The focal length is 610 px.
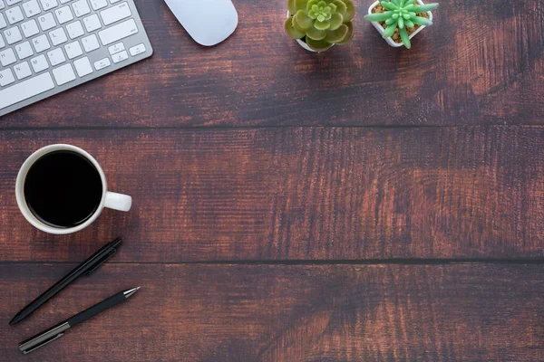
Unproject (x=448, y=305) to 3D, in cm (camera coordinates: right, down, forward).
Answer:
(24, 17, 82)

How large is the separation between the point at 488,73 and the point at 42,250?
0.64 metres

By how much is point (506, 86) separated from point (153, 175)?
1.61 ft

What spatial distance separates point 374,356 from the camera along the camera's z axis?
820 millimetres

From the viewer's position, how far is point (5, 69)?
78 cm

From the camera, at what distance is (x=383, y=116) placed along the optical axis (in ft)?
2.67

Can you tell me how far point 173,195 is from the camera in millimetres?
812

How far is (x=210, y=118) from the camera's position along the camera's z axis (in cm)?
81

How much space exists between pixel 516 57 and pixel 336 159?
0.92 feet

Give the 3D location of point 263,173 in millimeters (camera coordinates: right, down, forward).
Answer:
(-12, -10, 814)

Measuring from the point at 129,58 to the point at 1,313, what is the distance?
1.24ft

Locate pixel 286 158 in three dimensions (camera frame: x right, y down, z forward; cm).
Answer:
(2, -3, 82)

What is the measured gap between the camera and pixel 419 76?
2.68ft

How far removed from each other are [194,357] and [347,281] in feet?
0.75

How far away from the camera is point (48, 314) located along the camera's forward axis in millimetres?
807

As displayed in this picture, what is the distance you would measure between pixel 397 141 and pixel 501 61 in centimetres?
18

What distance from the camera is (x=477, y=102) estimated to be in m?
0.82

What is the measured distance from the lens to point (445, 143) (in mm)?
819
